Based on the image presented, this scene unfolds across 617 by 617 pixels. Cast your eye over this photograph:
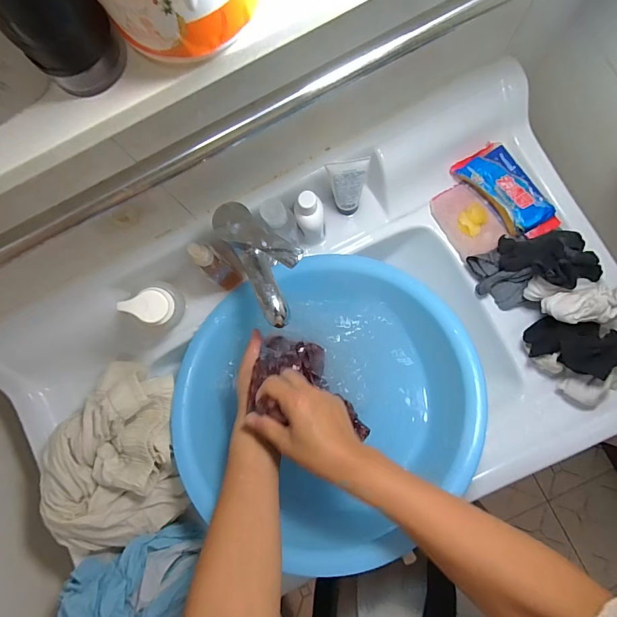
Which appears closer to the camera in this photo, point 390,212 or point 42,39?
point 42,39

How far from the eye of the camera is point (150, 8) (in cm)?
14.3

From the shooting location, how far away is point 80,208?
0.253 m

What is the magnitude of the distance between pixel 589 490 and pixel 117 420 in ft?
4.746

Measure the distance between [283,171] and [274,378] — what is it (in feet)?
0.889

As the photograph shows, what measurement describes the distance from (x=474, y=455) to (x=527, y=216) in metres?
0.311

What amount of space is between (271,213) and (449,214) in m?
0.259

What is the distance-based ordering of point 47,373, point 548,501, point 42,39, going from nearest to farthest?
1. point 42,39
2. point 47,373
3. point 548,501

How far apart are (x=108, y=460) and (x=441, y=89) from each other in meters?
0.627

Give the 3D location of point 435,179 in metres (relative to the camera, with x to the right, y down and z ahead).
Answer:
(0.179, -0.182, 0.537)

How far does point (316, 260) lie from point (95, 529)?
44.7 centimetres

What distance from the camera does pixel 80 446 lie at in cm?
48.1

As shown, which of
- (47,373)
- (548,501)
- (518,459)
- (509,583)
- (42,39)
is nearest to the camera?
(42,39)

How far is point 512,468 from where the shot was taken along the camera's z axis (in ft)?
1.577

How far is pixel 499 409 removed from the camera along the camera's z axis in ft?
1.738

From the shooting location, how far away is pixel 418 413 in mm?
521

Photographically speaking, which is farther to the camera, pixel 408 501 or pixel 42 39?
pixel 408 501

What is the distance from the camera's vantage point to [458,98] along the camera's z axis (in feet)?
1.601

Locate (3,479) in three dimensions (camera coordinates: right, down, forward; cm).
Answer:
(-45.9, 25.8, 57.2)

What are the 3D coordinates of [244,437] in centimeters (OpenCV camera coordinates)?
(-7.1, 14.4, 42.2)

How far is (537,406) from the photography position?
508mm

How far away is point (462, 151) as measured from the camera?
0.526m

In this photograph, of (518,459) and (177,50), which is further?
(518,459)
